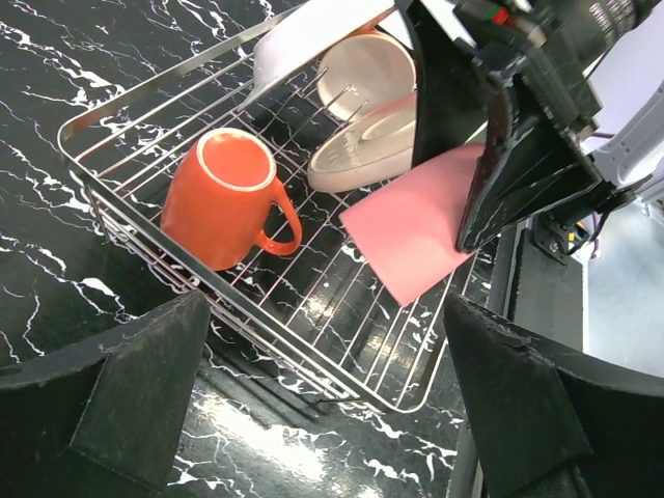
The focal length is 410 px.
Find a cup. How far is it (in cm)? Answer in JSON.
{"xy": [415, 223], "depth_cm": 24.2}
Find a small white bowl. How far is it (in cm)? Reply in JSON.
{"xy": [363, 74], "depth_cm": 47.1}
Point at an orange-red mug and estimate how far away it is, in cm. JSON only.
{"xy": [223, 197], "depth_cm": 28.1}
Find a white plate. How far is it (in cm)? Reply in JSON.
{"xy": [311, 31], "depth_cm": 34.4}
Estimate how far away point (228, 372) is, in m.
0.342
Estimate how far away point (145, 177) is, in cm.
39.6
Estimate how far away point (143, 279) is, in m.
0.349
